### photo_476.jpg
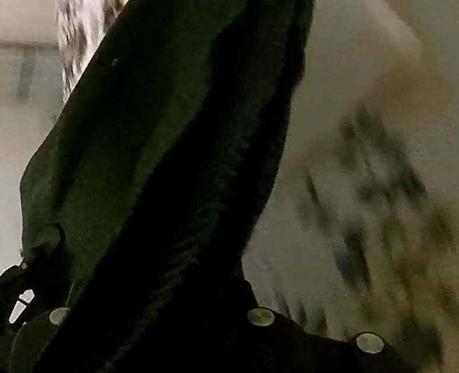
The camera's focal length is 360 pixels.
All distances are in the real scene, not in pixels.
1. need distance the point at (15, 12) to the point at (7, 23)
It's about 0.10 m.
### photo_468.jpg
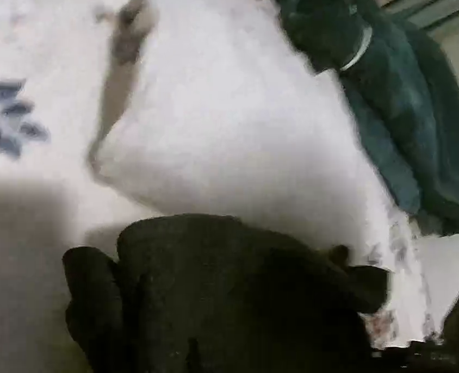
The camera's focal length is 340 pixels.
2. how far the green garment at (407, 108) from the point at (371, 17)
Looks like 0.19 m.
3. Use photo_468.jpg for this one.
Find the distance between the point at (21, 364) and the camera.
The point at (21, 364) sits about 0.09 m away.
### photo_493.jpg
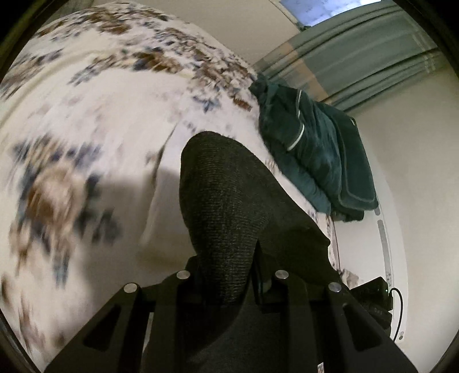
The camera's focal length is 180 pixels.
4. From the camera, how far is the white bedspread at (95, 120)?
Close to 0.20 m.
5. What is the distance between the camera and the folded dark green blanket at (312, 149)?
0.57 m.
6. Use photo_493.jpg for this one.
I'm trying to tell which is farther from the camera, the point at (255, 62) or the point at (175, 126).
The point at (255, 62) is the farther one.
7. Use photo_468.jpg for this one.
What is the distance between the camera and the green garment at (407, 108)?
That's 0.60 m.
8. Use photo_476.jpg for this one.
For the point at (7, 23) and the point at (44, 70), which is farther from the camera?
The point at (44, 70) is farther.
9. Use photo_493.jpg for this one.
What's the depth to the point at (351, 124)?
Looks like 0.81 m.
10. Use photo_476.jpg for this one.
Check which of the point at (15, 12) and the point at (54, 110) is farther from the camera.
It's the point at (54, 110).
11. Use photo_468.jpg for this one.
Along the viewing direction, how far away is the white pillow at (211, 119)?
Somewhere near 0.18 m.
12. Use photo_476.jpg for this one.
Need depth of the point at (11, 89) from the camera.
1.75 m, roughly.
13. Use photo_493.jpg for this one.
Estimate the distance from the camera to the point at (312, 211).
I'd estimate 0.69 m.
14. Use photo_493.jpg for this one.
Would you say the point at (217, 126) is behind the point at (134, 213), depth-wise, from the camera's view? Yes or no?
Yes
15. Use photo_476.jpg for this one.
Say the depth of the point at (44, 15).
Looks like 1.54 m.
